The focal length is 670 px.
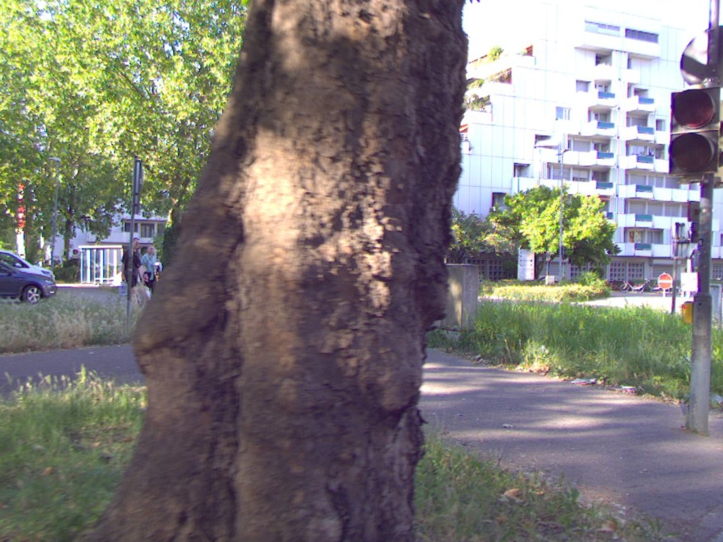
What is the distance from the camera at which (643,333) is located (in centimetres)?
1147

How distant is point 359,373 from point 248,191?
20.9 ft

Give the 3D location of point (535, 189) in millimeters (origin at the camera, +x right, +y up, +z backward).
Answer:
(14742, 6692, -60484)

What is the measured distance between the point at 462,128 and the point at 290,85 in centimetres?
82

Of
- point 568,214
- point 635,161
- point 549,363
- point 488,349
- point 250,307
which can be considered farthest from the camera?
point 635,161

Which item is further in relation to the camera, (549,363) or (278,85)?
(549,363)

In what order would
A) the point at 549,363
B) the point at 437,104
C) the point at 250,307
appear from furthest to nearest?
the point at 549,363 → the point at 437,104 → the point at 250,307

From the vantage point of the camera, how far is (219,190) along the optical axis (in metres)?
2.53

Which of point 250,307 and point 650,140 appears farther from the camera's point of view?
point 650,140

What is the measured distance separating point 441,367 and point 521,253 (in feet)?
159

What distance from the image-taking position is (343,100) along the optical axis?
7.92ft

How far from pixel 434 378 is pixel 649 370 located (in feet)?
9.41

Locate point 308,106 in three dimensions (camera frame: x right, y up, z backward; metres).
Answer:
(-0.19, 0.57, -2.42)

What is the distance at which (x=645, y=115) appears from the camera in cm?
7193

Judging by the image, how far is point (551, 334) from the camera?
10.6 metres

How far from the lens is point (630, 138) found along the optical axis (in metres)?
70.9

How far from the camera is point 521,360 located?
34.1ft

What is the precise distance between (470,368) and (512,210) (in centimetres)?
5224

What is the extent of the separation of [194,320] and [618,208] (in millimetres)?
70342

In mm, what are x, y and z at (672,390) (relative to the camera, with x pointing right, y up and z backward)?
(3706, -1388, -8679)

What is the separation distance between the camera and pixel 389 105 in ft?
8.01

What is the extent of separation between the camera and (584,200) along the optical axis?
5802 centimetres

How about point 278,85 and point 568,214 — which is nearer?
point 278,85
